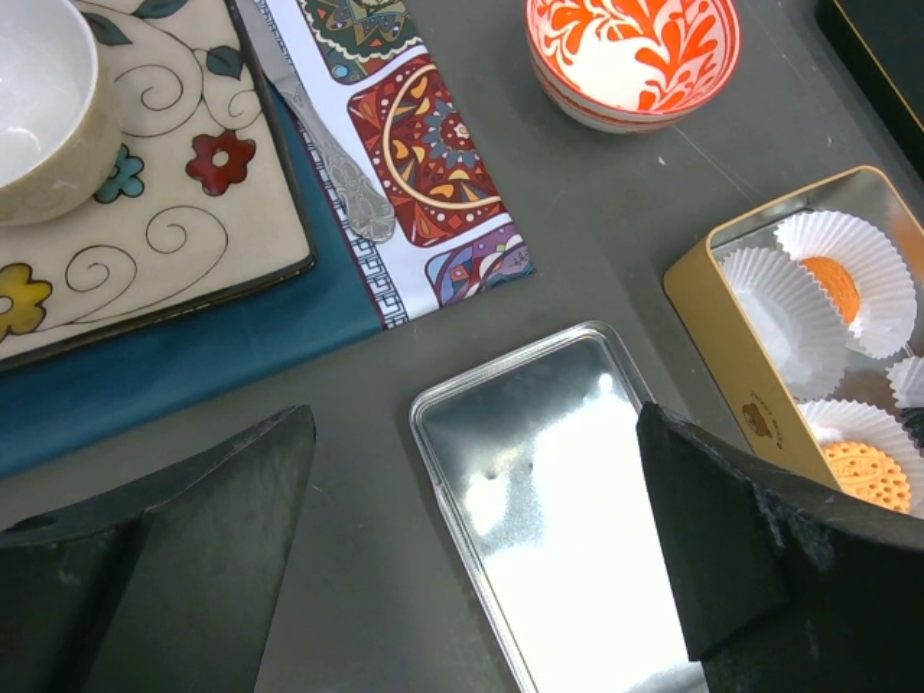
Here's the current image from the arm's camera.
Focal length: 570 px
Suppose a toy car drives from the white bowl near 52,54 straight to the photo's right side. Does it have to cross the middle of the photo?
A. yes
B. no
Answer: A
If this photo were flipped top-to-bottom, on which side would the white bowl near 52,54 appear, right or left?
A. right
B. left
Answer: B
